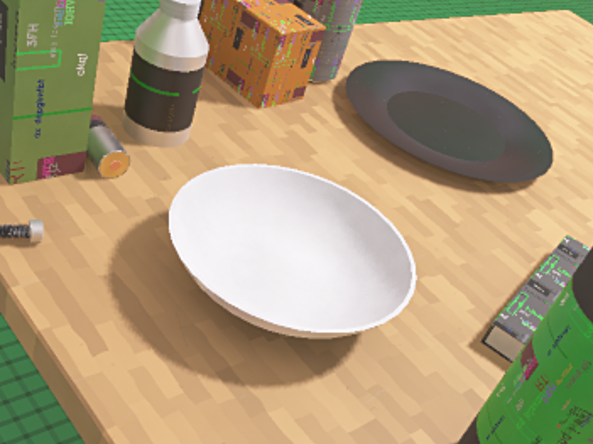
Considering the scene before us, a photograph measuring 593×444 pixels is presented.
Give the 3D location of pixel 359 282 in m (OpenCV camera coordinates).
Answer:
(0.045, 0.045, 0.563)

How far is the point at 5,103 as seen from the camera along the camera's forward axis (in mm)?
525

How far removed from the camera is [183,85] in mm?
617

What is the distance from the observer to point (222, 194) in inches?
22.60

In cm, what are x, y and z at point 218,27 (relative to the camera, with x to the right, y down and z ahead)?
(-7.5, -18.5, 75.4)

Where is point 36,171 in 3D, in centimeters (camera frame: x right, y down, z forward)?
(-18.9, -3.6, 56.1)

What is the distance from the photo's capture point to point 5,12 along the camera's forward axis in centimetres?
49.2

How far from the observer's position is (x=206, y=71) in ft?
2.543

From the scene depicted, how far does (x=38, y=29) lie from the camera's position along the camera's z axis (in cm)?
49.4

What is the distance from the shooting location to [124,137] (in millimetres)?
643

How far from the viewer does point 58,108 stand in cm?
54.0

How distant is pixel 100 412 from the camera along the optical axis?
0.423 m
